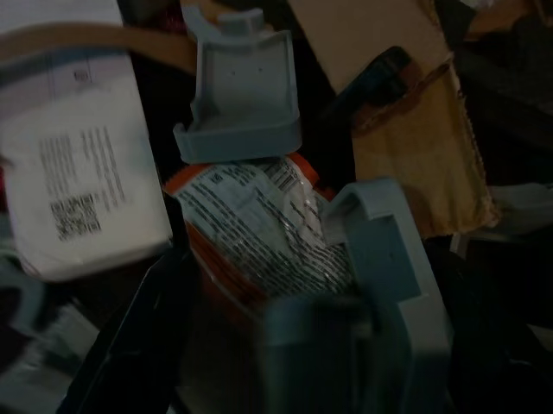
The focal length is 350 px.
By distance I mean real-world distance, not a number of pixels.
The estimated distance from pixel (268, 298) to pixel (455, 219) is 6.5 centimeters.
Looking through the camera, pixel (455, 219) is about 11.1 centimeters away.
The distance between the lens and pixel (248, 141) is 10.5 centimeters.
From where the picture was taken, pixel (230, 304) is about 9.6 centimeters away.
